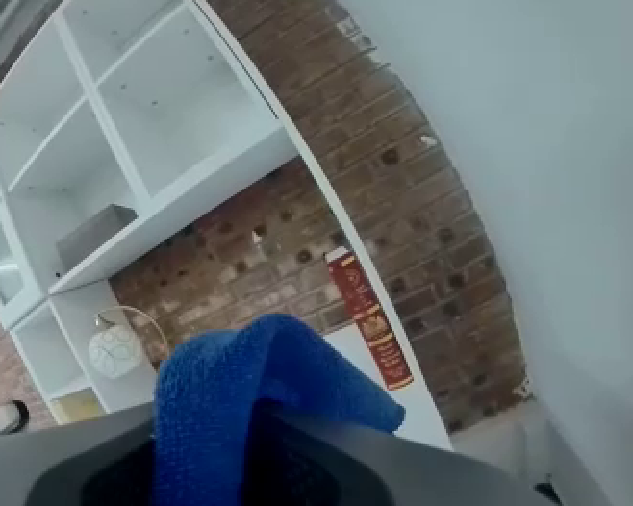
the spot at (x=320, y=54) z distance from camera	0.712 meters
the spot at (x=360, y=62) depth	0.711 meters
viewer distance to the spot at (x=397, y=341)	0.537 meters
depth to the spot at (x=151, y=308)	0.836 meters
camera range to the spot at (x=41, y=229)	0.562 meters
